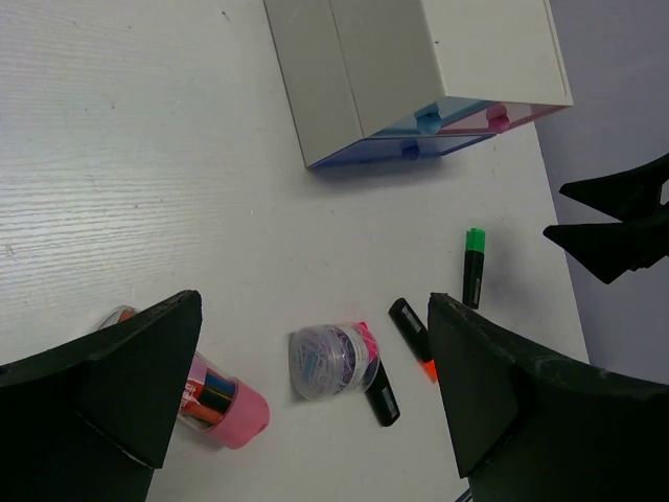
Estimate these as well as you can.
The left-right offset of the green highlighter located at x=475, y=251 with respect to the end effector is 19.4 centimetres to the right.
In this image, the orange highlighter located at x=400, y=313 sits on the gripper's right.
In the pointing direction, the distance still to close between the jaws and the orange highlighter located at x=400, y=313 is 14.4 centimetres.
